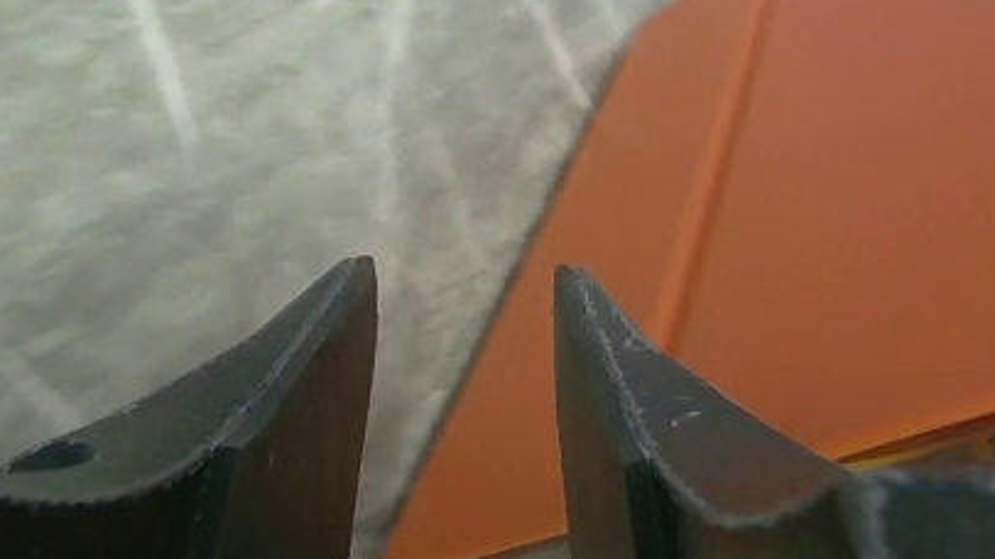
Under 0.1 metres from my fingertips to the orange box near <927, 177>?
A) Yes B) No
A)
